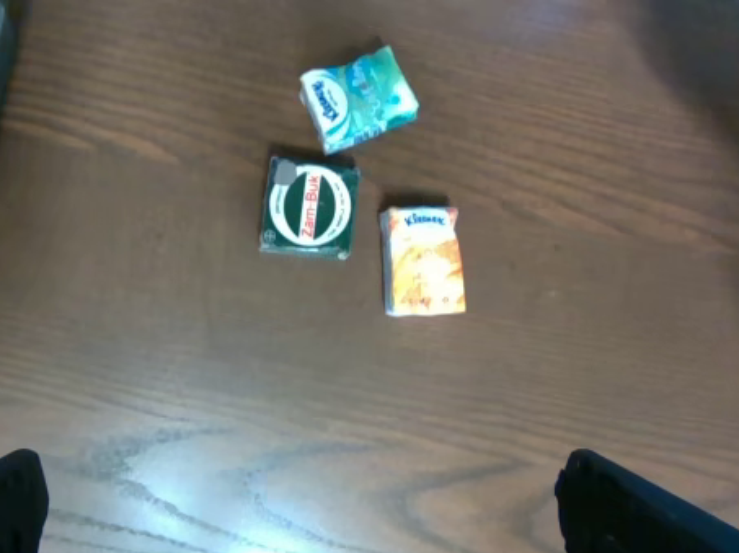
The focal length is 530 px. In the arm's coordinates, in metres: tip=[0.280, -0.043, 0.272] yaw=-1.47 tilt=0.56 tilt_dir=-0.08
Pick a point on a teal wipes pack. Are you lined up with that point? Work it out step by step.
Teal wipes pack: at (356, 97)
Going straight down, the gripper lands at: (250, 379)
Error right in the picture ≈ 0.065 m
Error up in the picture ≈ 0.192 m
Picture right, in the arm's axes = (cos(yaw), sin(yaw)) = (cos(-1.47), sin(-1.47)) = (0.101, -0.995)
Picture up, in the arm's axes = (-sin(yaw), cos(yaw)) = (0.995, 0.101)
Move = error right · picture right + error up · picture up = 0.065 · (0.101, -0.995) + 0.192 · (0.995, 0.101) = (0.198, -0.045) m
New position = tip + move = (0.280, -0.043) + (0.198, -0.045) = (0.478, -0.088) m
Length of the move = √(0.198² + (-0.045)²) = 0.203 m
Lined up (within 0.02 m)? 0.203 ≥ 0.02, so no
